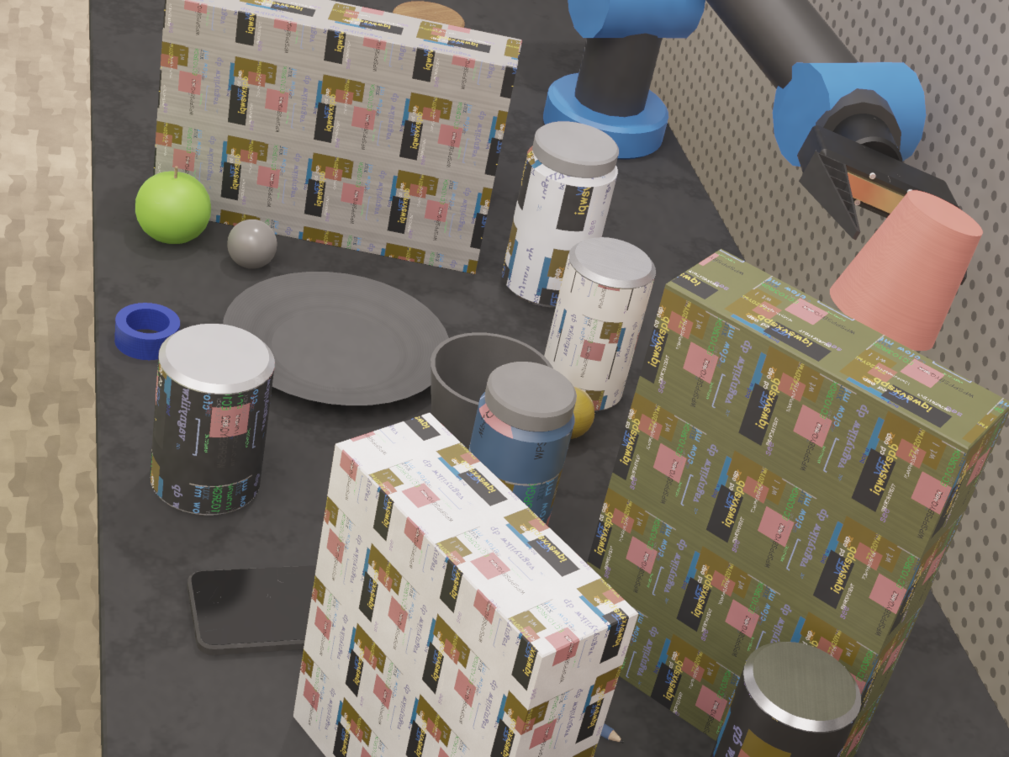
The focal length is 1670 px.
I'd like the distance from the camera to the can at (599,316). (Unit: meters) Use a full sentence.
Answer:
Along the camera's viewing axis, the can at (599,316) is 1.23 m out.
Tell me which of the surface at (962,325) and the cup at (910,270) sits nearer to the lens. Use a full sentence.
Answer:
Of the surface at (962,325) and the cup at (910,270), the shallower in depth is the cup at (910,270).
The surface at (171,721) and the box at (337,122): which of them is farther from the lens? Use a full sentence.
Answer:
Between the surface at (171,721) and the box at (337,122), the greater distance from the camera belongs to the box at (337,122).
